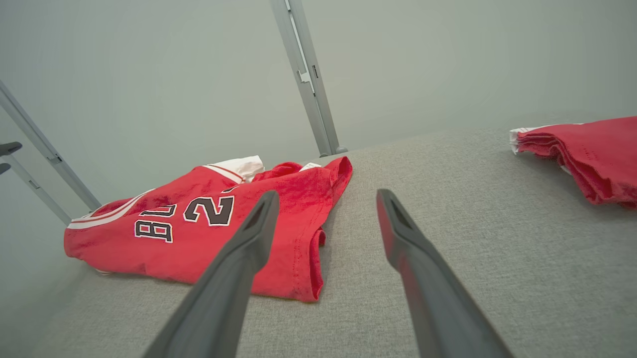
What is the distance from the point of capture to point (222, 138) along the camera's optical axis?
83.0cm

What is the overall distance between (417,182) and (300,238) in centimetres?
17.5

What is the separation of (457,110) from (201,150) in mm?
840

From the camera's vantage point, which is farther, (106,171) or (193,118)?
(106,171)

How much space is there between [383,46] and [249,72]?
1.262ft

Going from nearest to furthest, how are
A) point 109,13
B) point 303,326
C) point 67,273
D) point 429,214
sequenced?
point 303,326
point 429,214
point 67,273
point 109,13

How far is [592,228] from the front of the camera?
19.9 cm

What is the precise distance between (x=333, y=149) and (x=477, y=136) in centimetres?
48.1

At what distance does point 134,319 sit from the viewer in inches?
10.26

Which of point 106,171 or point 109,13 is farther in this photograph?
point 106,171

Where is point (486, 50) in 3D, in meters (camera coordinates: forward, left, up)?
(0.636, -0.445, 0.338)

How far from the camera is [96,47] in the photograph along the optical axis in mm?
712

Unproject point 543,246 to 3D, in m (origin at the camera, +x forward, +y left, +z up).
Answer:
(0.199, -0.189, -0.057)

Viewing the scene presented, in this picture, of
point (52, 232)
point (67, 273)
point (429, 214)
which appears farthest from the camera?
point (52, 232)

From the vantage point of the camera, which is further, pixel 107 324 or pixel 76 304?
pixel 76 304

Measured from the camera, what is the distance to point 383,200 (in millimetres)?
99

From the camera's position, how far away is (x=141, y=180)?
94.7cm

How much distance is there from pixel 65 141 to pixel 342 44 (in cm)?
106.4

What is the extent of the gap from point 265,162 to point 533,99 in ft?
2.728

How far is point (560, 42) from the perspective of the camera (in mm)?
603

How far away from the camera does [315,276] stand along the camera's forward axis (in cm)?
22.4

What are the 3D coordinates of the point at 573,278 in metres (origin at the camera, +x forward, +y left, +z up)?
(0.172, -0.189, -0.075)

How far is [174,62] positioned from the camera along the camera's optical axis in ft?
2.358
